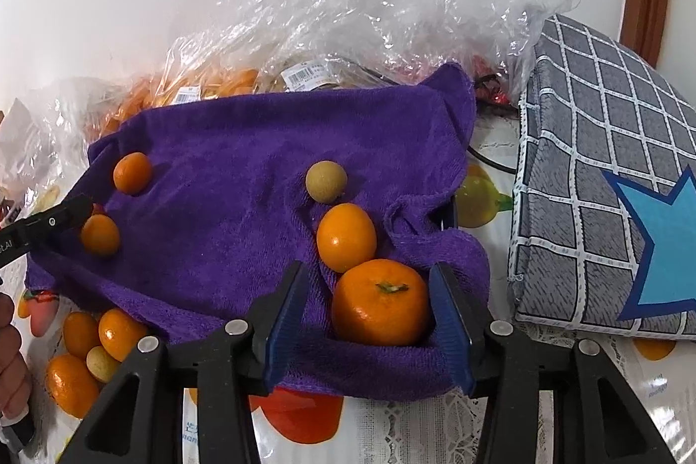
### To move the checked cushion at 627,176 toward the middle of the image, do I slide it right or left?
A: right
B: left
B: left

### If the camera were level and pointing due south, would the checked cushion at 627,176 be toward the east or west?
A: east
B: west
B: west

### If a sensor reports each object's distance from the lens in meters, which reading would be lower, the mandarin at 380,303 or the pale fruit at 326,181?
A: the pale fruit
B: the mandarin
B: the mandarin

